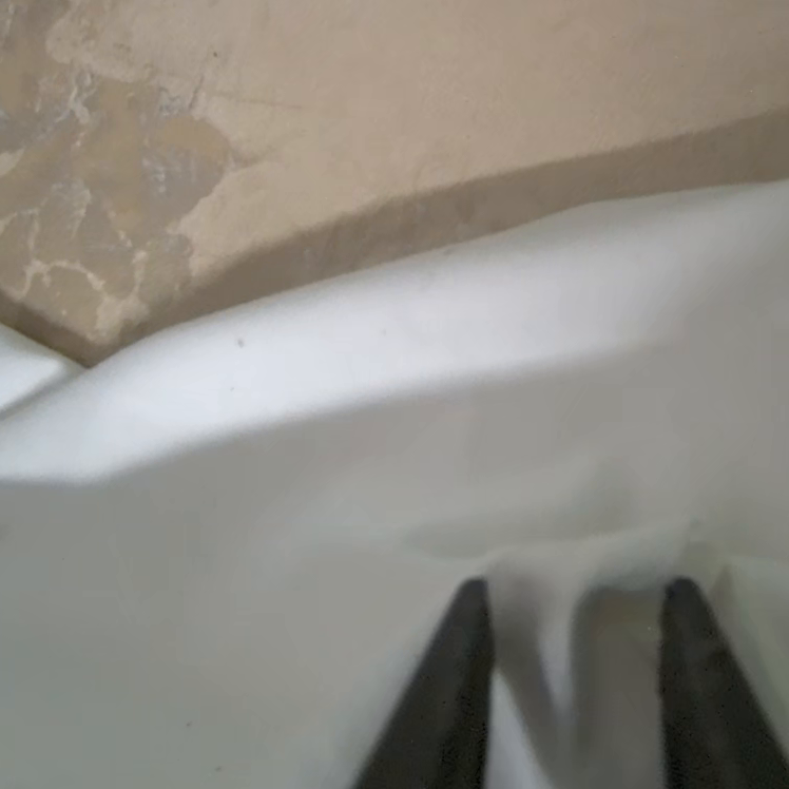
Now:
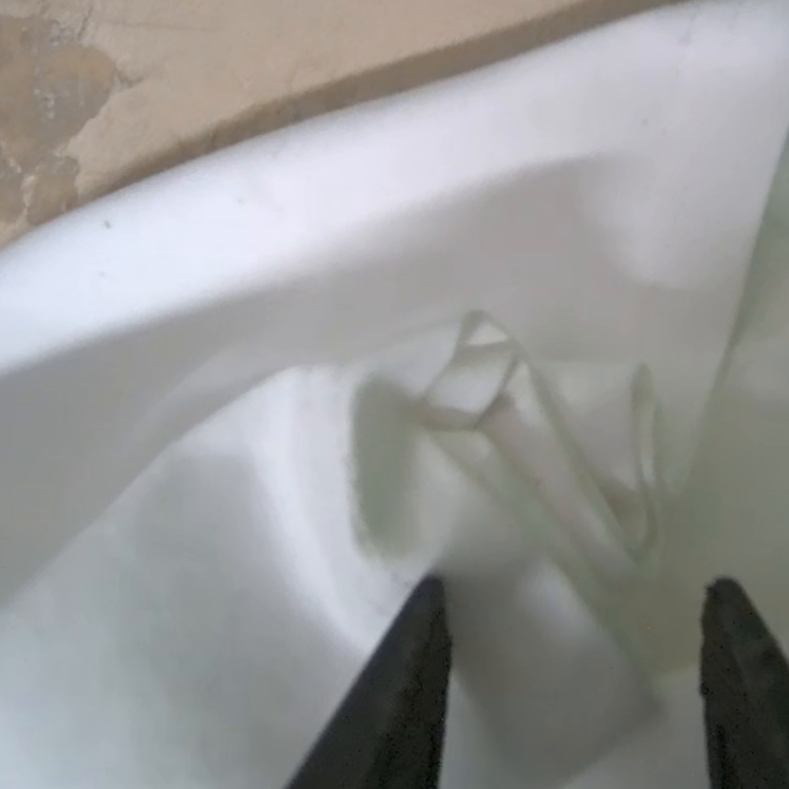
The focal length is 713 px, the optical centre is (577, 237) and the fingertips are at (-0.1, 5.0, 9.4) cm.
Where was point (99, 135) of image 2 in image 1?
[213, 216]
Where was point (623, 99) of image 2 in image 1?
out of view
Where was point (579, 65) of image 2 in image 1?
[772, 217]
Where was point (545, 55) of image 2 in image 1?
[732, 200]
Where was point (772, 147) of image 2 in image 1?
out of view
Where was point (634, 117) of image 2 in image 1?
out of view
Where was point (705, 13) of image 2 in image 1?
out of view
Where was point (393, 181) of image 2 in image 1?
[556, 326]
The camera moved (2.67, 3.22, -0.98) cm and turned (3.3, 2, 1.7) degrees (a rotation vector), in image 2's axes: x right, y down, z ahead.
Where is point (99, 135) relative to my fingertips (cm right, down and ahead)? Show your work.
Match in image 1: (213, 216)
Lens distortion: small
Corrected for the turn = (213, 216) rotated by (-3.3, -2, -1.7) degrees = (181, 268)
Parallax in y = 268 - 135 = 133 px
Pixels from centre = 268 - 237 = 31 px
Depth = (focal length · move down - pixels from centre · move ahead) / parallax = (713 · 3.22 - 31 · (-0.98)) / 133 = (2295.86 - (-30.38)) / 133 = 2326.24 / 133 = 17.5 cm
Right of the camera = (x - centre x) · depth / focal length = (99 - 577) · 17.5 / 713 = -11.7 cm
Down from the camera = (y - centre y) · depth / focal length = (135 - 237) · 17.5 / 713 = -2.5 cm
Offset = (right, down, depth) - fingertips = (-11.7, -2.5, 17.5) - (-0.1, 5.0, 9.4) = (-11.6, -7.5, 8.1) cm
Is that point where the fingertips would close? no
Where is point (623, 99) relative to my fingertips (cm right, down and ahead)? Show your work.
Match in image 1: out of view, so can't triangulate
Depth ≈ 12.9 cm
Right of the camera ≈ 0.8 cm
Down from the camera ≈ -2.3 cm
Offset = (right, down, depth) - fingertips = (0.8, -2.3, 12.9) - (-0.1, 5.0, 9.4) = (0.9, -7.3, 3.5) cm
Is that point where the fingertips would close? no
